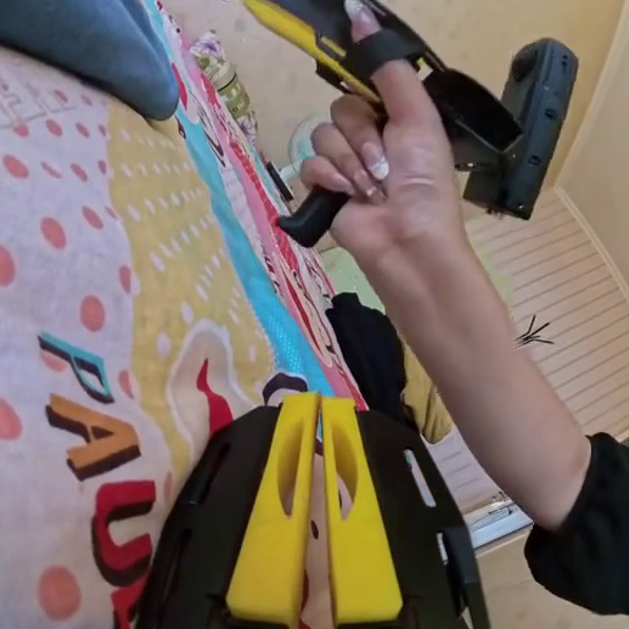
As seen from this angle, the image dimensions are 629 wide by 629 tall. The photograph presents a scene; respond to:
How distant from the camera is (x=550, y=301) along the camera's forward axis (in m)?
2.435

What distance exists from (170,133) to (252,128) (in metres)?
1.236

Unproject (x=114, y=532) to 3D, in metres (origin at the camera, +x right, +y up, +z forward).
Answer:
(-0.049, -0.048, 0.062)

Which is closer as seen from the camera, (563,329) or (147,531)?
(147,531)

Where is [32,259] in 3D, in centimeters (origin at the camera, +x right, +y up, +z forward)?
(-8.9, 2.3, 9.0)

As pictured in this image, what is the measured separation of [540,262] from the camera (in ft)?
8.406

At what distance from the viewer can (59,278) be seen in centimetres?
9.9

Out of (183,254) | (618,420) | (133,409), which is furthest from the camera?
(618,420)

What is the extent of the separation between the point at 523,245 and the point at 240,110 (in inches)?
97.10

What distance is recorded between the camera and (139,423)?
3.74 inches

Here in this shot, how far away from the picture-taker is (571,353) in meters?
2.251

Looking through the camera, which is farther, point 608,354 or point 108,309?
point 608,354

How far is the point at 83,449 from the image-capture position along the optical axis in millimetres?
69

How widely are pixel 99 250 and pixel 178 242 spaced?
0.283 feet

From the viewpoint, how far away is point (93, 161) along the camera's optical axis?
0.155m

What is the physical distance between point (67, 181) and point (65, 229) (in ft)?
0.104

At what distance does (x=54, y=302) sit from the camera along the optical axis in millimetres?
91

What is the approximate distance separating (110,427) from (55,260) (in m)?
0.063

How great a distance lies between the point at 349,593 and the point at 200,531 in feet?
0.122

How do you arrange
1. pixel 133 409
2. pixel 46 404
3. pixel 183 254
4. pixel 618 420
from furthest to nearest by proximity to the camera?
pixel 618 420
pixel 183 254
pixel 133 409
pixel 46 404

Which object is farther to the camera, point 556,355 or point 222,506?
point 556,355

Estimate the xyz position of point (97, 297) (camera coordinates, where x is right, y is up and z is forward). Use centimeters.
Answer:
(-7.9, 1.0, 11.5)

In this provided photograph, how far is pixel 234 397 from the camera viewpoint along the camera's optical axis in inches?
6.72
